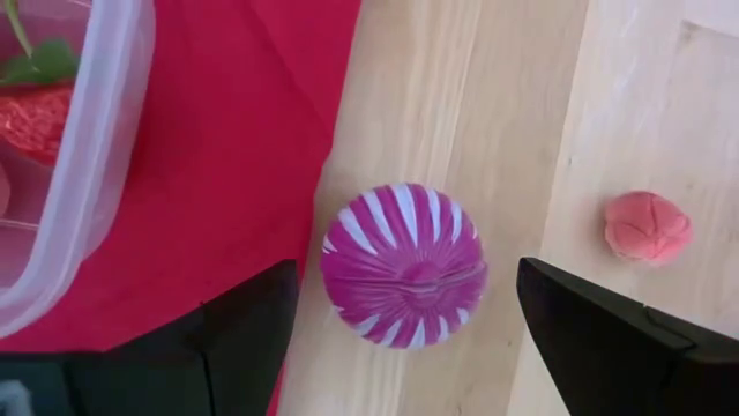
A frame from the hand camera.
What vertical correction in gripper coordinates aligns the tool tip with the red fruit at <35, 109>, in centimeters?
Up: 4.6 centimeters
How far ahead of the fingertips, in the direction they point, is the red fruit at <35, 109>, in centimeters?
0.9 centimeters
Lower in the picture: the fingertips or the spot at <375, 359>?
The spot at <375, 359>
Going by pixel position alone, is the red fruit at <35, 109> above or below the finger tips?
Above
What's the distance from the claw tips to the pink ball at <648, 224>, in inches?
4.1 inches
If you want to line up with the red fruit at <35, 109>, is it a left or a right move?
Left
